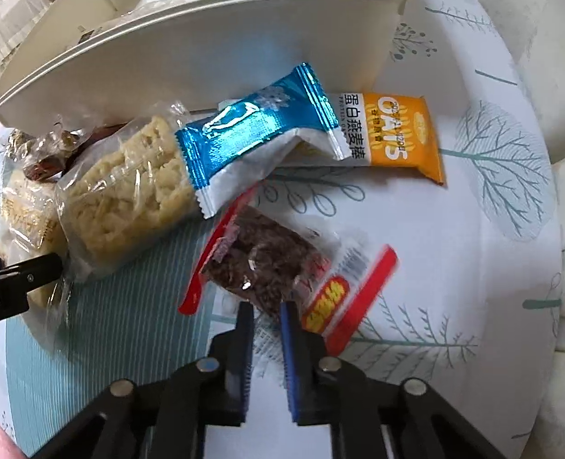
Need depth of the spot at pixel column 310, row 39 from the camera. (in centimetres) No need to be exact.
10 centimetres
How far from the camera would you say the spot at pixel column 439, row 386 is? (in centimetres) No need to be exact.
12 centimetres
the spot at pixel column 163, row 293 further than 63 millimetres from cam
yep
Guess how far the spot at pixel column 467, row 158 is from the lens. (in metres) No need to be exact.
0.14 metres
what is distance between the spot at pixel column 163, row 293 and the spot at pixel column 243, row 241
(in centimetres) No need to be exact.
7 centimetres
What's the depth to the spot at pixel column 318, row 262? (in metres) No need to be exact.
0.14 metres
